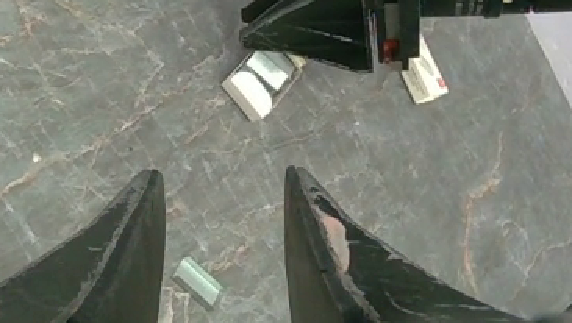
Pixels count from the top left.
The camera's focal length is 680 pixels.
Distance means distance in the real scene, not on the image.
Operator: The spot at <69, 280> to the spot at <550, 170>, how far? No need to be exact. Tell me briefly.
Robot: Approximately 0.64 m.
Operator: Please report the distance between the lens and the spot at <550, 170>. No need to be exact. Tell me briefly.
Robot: 0.67 m, roughly.
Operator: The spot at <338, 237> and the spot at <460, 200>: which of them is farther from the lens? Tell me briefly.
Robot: Looks like the spot at <460, 200>.
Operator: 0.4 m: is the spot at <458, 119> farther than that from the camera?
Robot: Yes.
